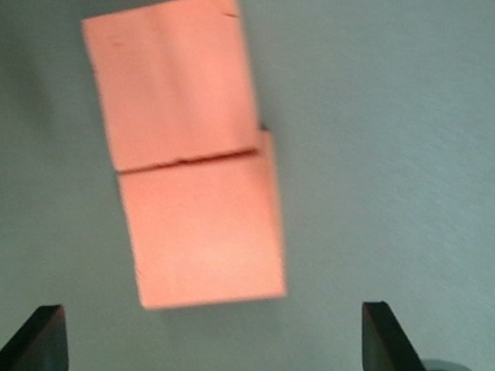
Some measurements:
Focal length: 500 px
Compute the lateral displacement of the orange block @ (169,60) from the center of the fingertips. Measure in centimetres. left: 2
fingertips to the orange block @ (169,60), forward component along the tool axis only (centimetres)? Digits only. 4
Where is the orange block @ (169,60) vertically relative to where my hand is pointing, in the wrist camera image (centimetres)? up: 8
